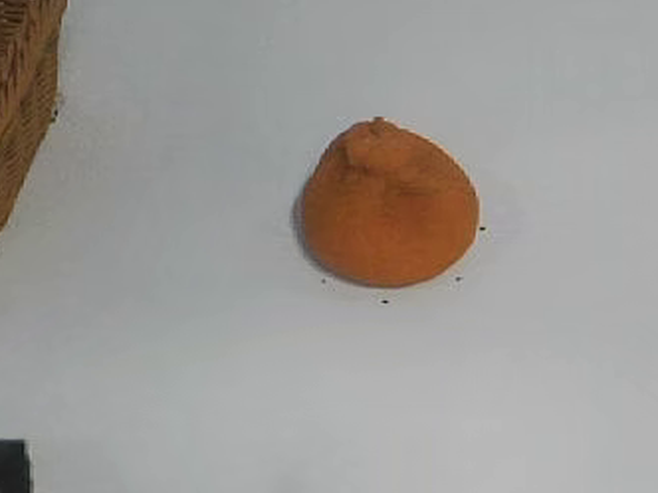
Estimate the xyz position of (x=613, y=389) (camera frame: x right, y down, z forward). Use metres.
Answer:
(0.111, 0.056, 0.392)

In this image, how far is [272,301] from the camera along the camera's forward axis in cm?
43.4

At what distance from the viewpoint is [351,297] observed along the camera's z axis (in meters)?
0.434

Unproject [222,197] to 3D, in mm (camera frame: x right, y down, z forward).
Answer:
(-50, -23, 484)

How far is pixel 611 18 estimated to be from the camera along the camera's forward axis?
0.588 m

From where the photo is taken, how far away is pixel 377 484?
0.366 m

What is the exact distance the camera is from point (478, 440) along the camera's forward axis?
0.378 meters

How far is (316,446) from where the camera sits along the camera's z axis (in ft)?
1.245

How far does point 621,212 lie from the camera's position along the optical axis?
466 millimetres

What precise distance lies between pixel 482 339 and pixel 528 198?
3.65 inches

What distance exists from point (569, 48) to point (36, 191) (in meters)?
0.297

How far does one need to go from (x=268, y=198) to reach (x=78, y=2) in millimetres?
218

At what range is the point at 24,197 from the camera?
0.489 meters

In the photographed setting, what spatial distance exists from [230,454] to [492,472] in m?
0.096

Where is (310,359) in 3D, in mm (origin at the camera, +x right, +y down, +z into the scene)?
(-8, 46, 410)

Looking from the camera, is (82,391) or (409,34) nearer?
(82,391)

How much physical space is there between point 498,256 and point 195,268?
0.134 metres

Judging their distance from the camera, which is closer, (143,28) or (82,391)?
(82,391)

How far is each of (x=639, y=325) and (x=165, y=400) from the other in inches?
7.65

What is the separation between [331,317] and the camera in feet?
1.397

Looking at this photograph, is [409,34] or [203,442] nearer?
[203,442]
